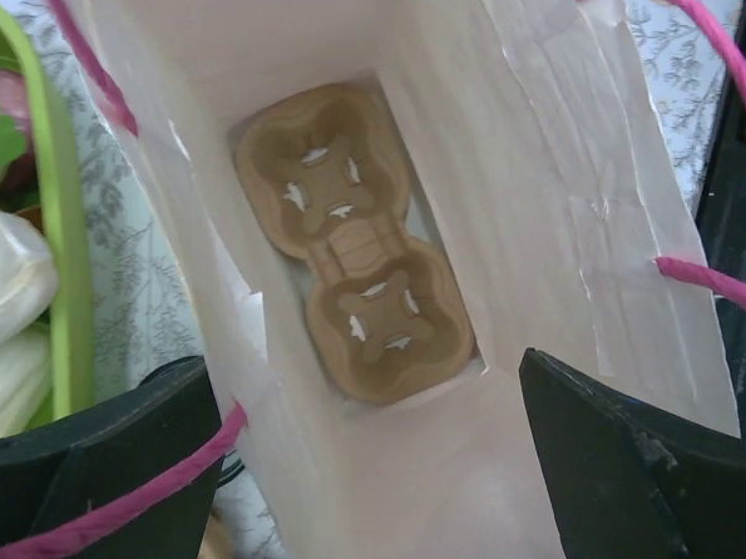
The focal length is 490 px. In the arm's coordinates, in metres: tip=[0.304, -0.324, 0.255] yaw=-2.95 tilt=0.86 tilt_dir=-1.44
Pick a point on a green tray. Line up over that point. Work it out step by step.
Green tray: at (54, 139)
Going straight down, the gripper lands at: (366, 321)
Gap right in the picture ≈ -0.186 m
Gap up in the picture ≈ 0.108 m
Picture right, in the arm's axes = (cos(yaw), sin(yaw)) = (cos(-2.95), sin(-2.95)) = (-0.982, -0.190)
Picture up, in the arm's axes = (-sin(yaw), cos(yaw)) = (0.190, -0.982)
Move = gap right × picture right + gap up × picture up = -0.186 × (-0.982, -0.190) + 0.108 × (0.190, -0.982) = (0.203, -0.071) m
Goal = tip + move = (0.304, -0.324) + (0.203, -0.071) = (0.507, -0.395) m
Distance to move = √(0.203² + (-0.071)²) = 0.215 m
Lined up already (within 0.02 m)? 0.215 ≥ 0.02, so no
